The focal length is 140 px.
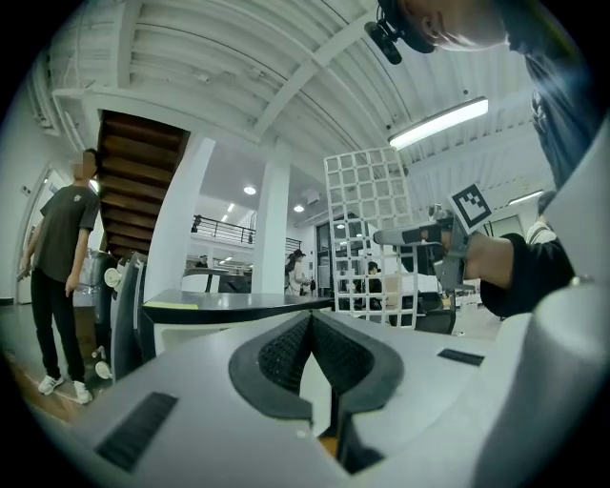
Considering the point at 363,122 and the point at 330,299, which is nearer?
the point at 330,299

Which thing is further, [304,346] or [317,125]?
[317,125]

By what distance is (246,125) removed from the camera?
1274 mm

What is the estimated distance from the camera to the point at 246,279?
1.42m

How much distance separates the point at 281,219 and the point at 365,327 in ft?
4.38

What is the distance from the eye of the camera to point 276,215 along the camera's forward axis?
1326 mm

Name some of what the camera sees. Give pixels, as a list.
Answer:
- shelf [367, 230]

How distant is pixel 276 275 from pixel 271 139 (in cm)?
160.6

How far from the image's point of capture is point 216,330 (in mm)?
191

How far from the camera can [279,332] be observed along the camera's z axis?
0.243 feet

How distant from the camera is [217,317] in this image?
0.20 meters

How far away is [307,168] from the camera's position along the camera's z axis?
6.140 ft

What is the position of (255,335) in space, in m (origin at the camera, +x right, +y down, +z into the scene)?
(-0.029, 0.052, 0.070)

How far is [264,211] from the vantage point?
1315 millimetres

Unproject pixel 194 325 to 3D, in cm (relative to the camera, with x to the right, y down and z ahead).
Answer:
(-17.3, 12.8, 16.9)

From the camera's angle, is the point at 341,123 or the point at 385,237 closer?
the point at 385,237

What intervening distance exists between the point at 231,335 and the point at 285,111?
189.9cm

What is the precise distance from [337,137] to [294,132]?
55.7 centimetres
